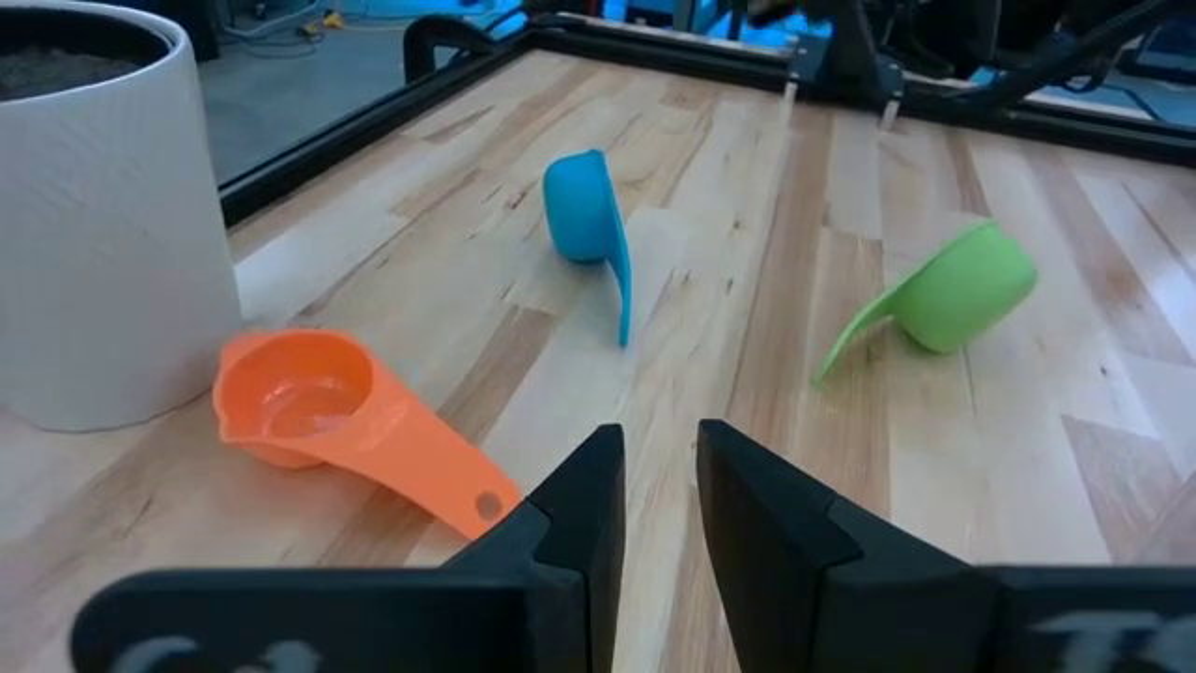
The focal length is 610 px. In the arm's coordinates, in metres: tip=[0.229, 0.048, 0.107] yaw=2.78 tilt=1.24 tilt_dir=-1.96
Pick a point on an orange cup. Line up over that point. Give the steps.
Orange cup: pixel (313, 402)
Going straight down, the gripper lands: below the image
Offset right in the image ≈ -0.128 m
Offset up in the image ≈ 0.115 m
Image right, in the arm's axes = (cos(yaw), sin(yaw)) = (cos(2.78), sin(2.78)) = (-0.935, 0.354)
Image up, in the arm's axes = (-sin(yaw), cos(yaw)) = (-0.354, -0.935)
Move = offset right * image right + offset up * image up = -0.128 * (-0.935, 0.354) + 0.115 * (-0.354, -0.935) = (0.079, -0.153) m
New position = tip + move = (0.229, 0.048) + (0.079, -0.153) = (0.308, -0.105) m
Distance to move = sqrt(0.079^2 + (-0.153)^2) = 0.172 m
Already lined up (within 0.02 m)? 0.172 >= 0.02, so no
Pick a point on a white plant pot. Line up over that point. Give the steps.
White plant pot: pixel (118, 286)
Going straight down, the gripper lands: below the image
Offset right in the image ≈ -0.189 m
Offset up in the image ≈ 0.115 m
Image right, in the arm's axes = (cos(yaw), sin(yaw)) = (cos(2.78), sin(2.78)) = (-0.935, 0.354)
Image up, in the arm's axes = (-sin(yaw), cos(yaw)) = (-0.354, -0.935)
Move = offset right * image right + offset up * image up = -0.189 * (-0.935, 0.354) + 0.115 * (-0.354, -0.935) = (0.136, -0.174) m
New position = tip + move = (0.229, 0.048) + (0.136, -0.174) = (0.365, -0.126) m
Distance to move = sqrt(0.136^2 + (-0.174)^2) = 0.221 m
Already lined up (within 0.02 m)? 0.221 >= 0.02, so no
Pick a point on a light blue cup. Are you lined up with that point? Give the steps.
Light blue cup: pixel (580, 187)
Going straight down, the gripper lands: below the image
Offset right in the image ≈ -0.019 m
Offset up in the image ≈ 0.248 m
Image right, in the arm's axes = (cos(yaw), sin(yaw)) = (cos(2.78), sin(2.78)) = (-0.935, 0.354)
Image up, in the arm's axes = (-sin(yaw), cos(yaw)) = (-0.354, -0.935)
Move = offset right * image right + offset up * image up = -0.019 * (-0.935, 0.354) + 0.248 * (-0.354, -0.935) = (-0.070, -0.239) m
New position = tip + move = (0.229, 0.048) + (-0.070, -0.239) = (0.159, -0.191) m
Distance to move = sqrt((-0.070)^2 + (-0.239)^2) = 0.249 m
Lined up (within 0.02 m)? 0.249 >= 0.02, so no
